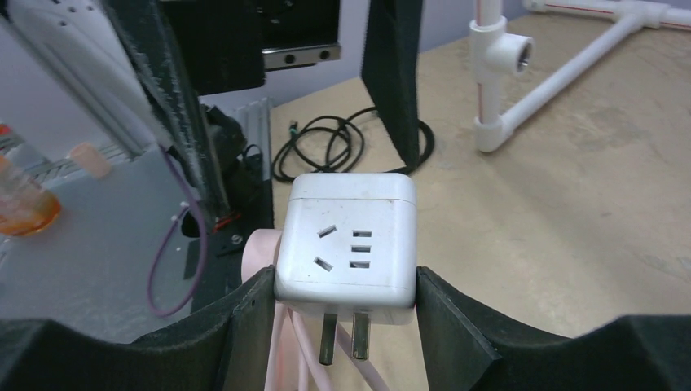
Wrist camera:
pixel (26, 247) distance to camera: 0.631m
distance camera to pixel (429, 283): 0.112m
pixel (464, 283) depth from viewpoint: 0.363m
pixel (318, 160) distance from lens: 0.563m
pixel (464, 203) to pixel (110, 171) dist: 0.710m
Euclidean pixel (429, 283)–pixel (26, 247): 0.805m
